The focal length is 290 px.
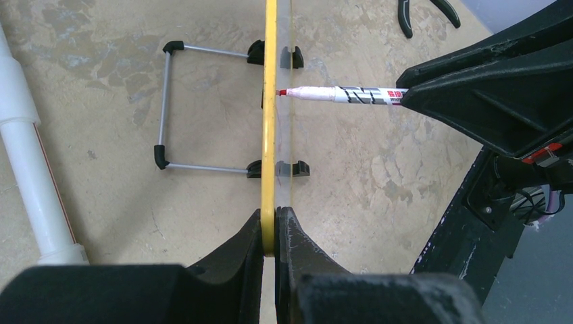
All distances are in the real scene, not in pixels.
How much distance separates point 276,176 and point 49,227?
0.239 metres

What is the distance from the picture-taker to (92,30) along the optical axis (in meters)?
0.322

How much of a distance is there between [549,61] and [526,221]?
0.413 metres

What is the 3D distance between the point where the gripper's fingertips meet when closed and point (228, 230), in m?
0.187

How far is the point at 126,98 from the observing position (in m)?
0.317

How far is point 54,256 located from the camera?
0.245 meters

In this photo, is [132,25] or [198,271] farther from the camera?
[132,25]

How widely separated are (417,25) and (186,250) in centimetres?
49.5

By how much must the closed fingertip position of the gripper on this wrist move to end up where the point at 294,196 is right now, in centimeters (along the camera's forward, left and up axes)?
(20.3, -1.2, -1.5)

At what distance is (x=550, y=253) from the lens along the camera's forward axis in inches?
17.78

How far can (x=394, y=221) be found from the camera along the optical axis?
38.5 cm

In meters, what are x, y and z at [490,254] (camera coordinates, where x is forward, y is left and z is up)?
(0.413, -0.287, -0.130)

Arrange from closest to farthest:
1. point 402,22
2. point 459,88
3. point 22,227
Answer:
point 459,88 < point 22,227 < point 402,22

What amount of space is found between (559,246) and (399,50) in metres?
0.406

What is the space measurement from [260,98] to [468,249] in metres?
0.355

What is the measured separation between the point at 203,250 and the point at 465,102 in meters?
0.270

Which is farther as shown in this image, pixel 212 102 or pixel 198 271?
pixel 212 102

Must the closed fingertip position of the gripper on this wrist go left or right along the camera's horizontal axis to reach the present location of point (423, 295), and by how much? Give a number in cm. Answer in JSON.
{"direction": "right", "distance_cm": 2.3}

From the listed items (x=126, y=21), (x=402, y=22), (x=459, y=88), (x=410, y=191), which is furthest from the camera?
(x=402, y=22)

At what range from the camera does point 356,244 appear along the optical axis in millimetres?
361

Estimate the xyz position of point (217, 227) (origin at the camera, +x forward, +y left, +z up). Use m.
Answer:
(0.316, 0.080, -0.068)

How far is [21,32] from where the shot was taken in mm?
300

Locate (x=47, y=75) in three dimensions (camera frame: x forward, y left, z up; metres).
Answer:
(0.298, 0.253, 0.093)

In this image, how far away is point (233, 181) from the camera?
0.333m

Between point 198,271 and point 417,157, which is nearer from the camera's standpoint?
point 198,271

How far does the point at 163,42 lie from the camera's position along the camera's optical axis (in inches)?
13.54

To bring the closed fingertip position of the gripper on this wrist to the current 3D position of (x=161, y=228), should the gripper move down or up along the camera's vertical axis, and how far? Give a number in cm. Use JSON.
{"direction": "down", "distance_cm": 4.2}
